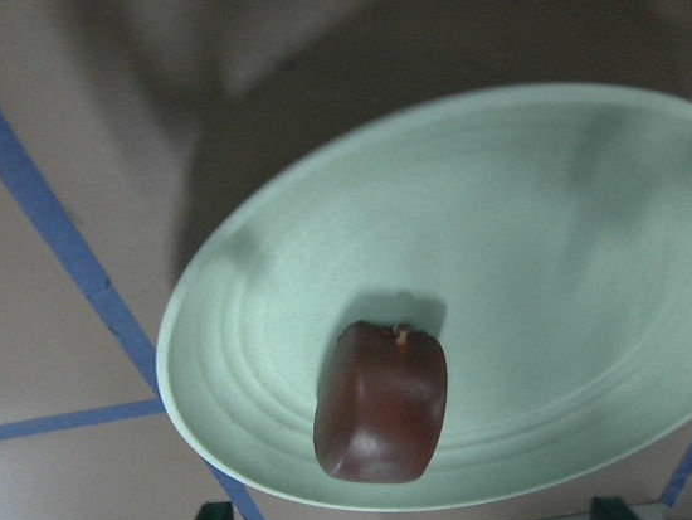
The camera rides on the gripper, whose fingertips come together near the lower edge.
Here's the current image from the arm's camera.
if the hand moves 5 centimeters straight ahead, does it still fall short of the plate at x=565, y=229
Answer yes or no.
No
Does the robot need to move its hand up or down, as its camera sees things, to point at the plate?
To be aimed dead at the plate, I should move in my camera view up.
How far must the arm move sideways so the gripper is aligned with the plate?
Lining my fingers up with the plate takes a sideways move of 4.9 centimeters to the right.
